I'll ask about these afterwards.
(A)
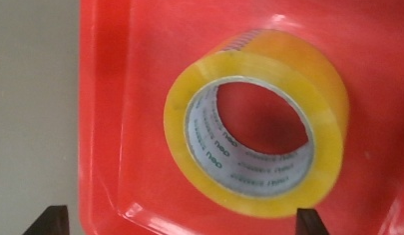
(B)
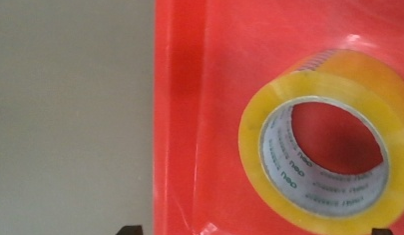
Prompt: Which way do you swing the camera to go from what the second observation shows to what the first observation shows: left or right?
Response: right

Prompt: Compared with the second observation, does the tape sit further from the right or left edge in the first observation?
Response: right

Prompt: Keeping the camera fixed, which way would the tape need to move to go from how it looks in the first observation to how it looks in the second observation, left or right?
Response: right

